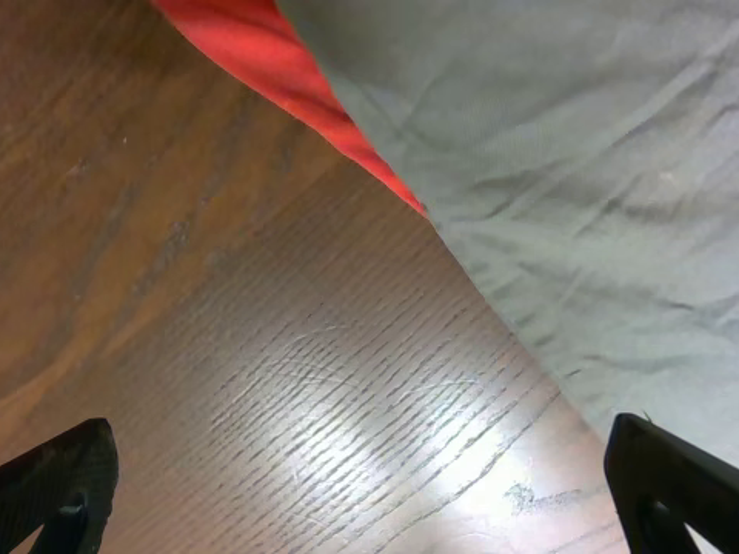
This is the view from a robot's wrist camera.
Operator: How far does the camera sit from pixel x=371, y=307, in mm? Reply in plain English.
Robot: 221 mm, roughly.
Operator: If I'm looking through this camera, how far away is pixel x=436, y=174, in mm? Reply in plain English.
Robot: 197 mm.
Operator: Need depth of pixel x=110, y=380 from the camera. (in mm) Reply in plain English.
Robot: It's roughly 218 mm from the lens.
